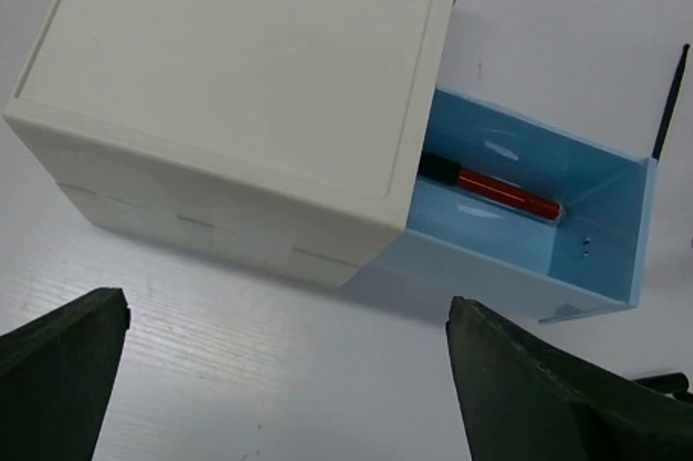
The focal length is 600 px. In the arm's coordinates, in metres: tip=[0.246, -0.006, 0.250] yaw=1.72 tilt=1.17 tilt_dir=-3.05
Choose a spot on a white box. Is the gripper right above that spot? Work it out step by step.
White box: pixel (223, 96)
Spot straight below the gripper: (243, 373)
Gap right in the image ≈ -0.019 m
Gap up in the image ≈ 0.101 m
Image right, in the arm's axes = (cos(yaw), sin(yaw)) = (cos(1.72), sin(1.72)) = (-0.149, 0.989)
Image up, in the arm's axes = (-sin(yaw), cos(yaw)) = (-0.989, -0.149)
Move = gap right × image right + gap up × image up = -0.019 × (-0.149, 0.989) + 0.101 × (-0.989, -0.149) = (-0.097, -0.034) m
Goal = tip + move = (0.246, -0.006) + (-0.097, -0.034) = (0.149, -0.040) m
Distance to move = √((-0.097)² + (-0.034)²) = 0.103 m
Lined up (within 0.02 m)? 0.103 ≥ 0.02, so no
